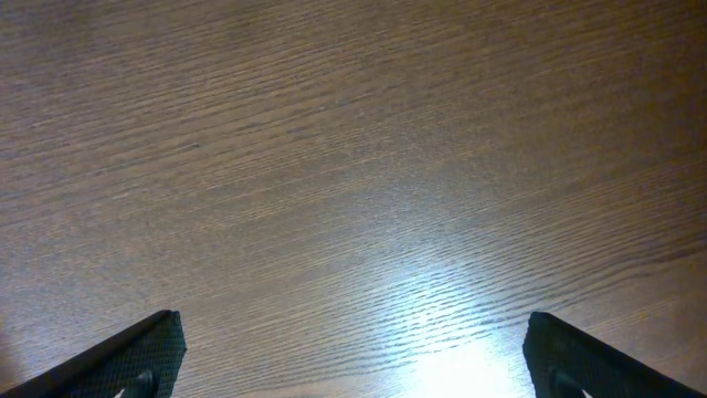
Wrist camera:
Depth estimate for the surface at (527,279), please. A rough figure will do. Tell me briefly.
Depth: 25 centimetres.
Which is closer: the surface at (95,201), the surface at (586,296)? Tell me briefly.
Should be the surface at (95,201).
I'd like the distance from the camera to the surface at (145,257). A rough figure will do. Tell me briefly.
It's roughly 21 centimetres from the lens.
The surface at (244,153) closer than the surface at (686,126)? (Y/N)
Y
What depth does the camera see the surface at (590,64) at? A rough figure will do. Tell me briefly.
About 22 centimetres.
